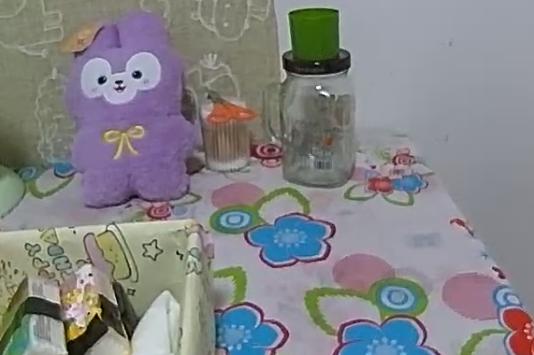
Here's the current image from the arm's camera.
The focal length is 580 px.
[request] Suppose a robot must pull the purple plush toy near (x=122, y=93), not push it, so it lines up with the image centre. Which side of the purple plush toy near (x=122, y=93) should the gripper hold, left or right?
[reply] right
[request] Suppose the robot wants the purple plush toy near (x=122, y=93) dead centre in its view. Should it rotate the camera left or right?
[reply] left
